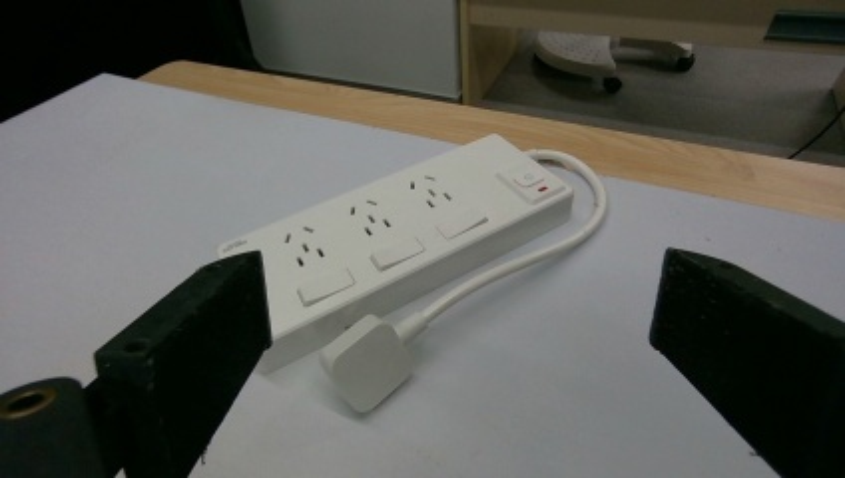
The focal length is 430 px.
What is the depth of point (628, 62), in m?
1.785
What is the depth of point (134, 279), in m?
0.287
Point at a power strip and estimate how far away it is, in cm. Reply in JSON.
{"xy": [383, 243], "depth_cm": 25.7}
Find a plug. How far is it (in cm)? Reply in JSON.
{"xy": [365, 361], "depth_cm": 20.0}
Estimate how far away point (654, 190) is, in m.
0.306
